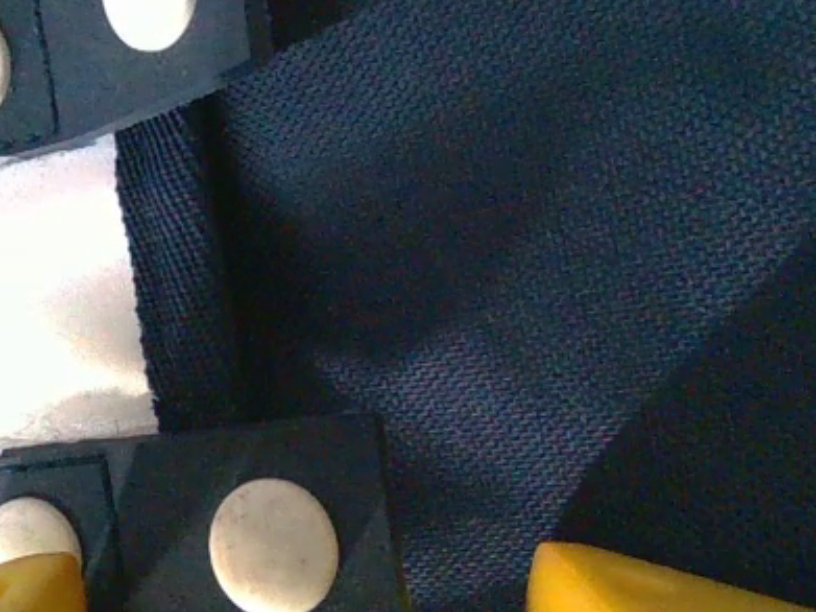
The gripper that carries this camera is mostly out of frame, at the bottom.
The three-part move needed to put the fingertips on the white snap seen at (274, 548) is 0.004 metres left, 0.013 metres up and 0.007 metres back.
